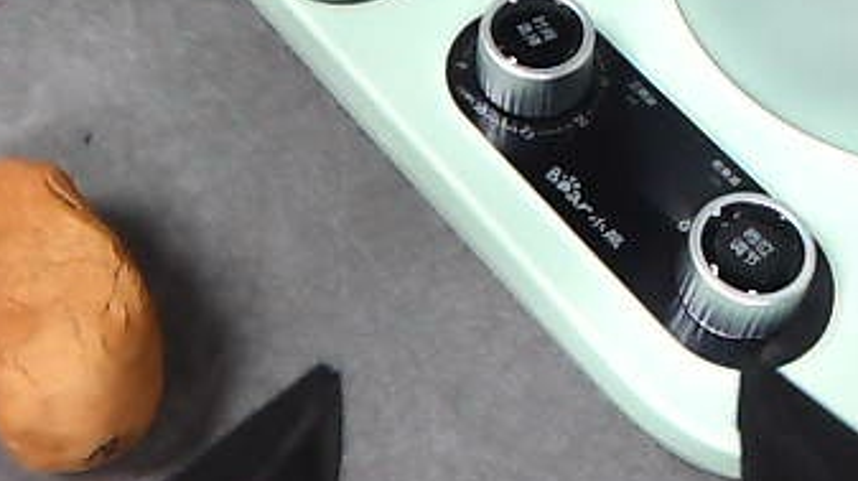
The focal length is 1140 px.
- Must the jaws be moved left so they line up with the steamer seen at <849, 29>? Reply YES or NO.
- NO
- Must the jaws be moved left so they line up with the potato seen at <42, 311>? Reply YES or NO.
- YES
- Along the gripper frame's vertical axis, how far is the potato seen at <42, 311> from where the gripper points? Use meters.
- 0.082 meters down
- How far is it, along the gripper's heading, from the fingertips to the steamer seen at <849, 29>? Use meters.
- 0.180 meters
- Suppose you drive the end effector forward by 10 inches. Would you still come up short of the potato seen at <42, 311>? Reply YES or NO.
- NO
